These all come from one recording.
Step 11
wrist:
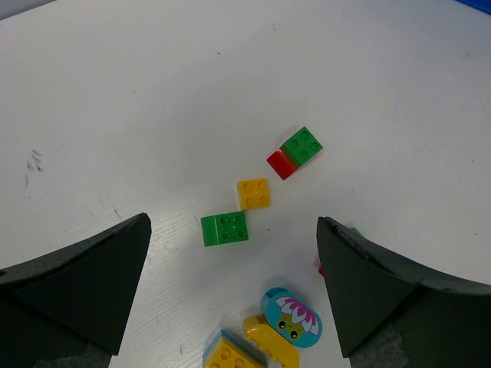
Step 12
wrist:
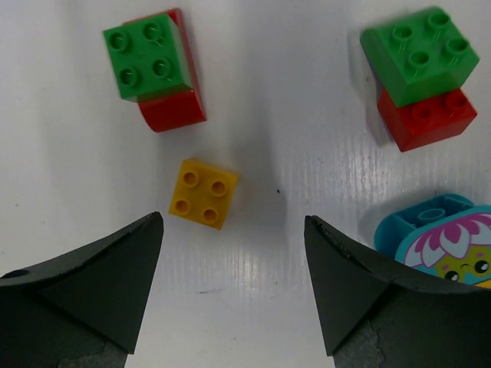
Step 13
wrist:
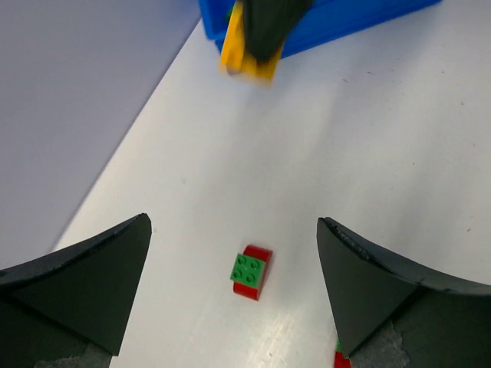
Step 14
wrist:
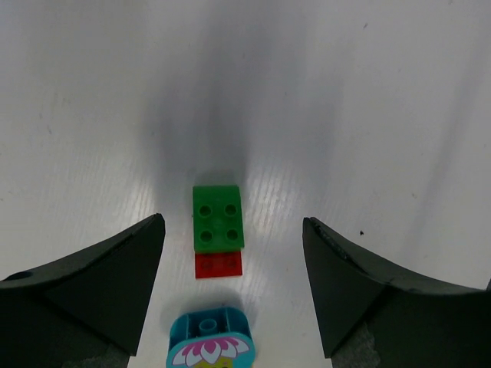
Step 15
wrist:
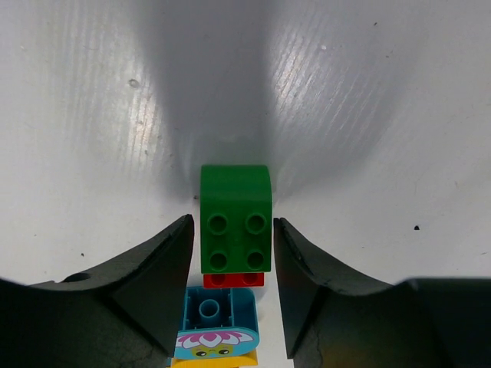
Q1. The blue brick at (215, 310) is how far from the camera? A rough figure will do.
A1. ~19 centimetres.

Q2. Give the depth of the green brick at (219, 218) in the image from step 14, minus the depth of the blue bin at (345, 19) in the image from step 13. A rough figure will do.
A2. -24 centimetres.

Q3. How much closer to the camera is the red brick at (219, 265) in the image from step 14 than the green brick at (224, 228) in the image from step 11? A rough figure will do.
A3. 12 centimetres.

